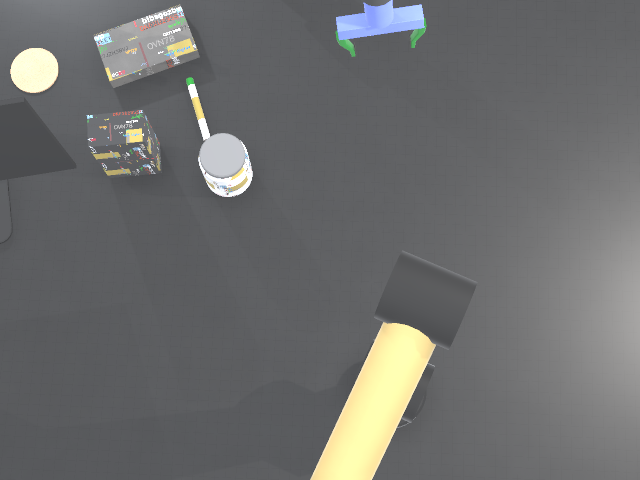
Query: What is the depth value of the coaster at 34,70, in m?
Result: 2.07
Query: Distance from pixel 566,143 to pixel 519,424, in m?
Result: 0.52
Query: Tell me if the marker at 198,108 is beyond 3 m from the camera. Yes or no?
Result: No.
Query: What's the as-the-crow-flies distance from the box at 146,46 to the marker at 198,108, in m?
Result: 0.15
Query: What's the z-distance of the jar at 225,165 from the camera, in m?
Result: 1.89
Query: If I'm looking through this camera, how far away is the box at 146,46, in m?
Result: 2.04
Query: Is pixel 461,267 more distant from the camera than 3.4 m? Yes or no?
Result: No.
Query: Compute the depth of pixel 353,356 in camera coordinates. Use m.
Result: 1.93
